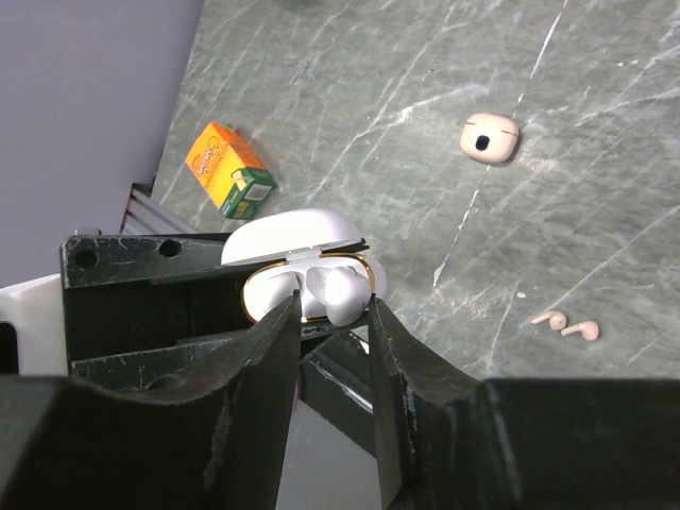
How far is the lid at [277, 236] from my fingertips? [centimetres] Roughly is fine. 3 centimetres
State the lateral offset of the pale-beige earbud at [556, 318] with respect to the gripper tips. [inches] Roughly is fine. right: 8 inches
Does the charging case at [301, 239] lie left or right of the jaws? left
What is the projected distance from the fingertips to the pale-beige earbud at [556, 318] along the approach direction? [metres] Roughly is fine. 0.12 metres
